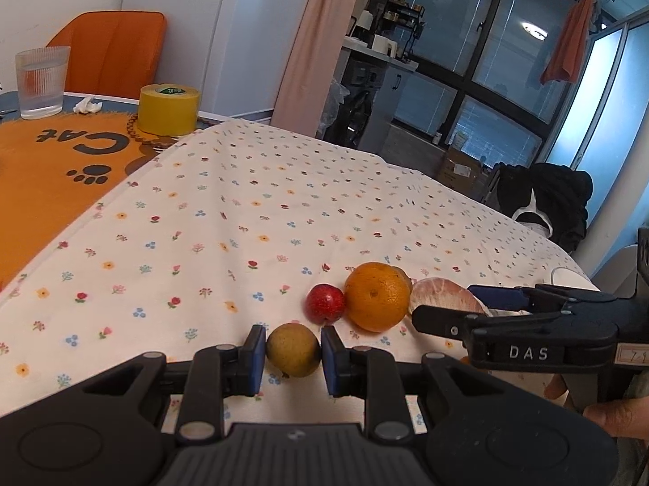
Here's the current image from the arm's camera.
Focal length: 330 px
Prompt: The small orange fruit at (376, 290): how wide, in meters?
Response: 0.041 m

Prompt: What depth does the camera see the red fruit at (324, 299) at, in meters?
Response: 0.191 m

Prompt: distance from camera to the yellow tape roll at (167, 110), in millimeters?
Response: 347 mm

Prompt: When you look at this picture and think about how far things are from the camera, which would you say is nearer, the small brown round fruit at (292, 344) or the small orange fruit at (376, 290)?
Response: The small brown round fruit

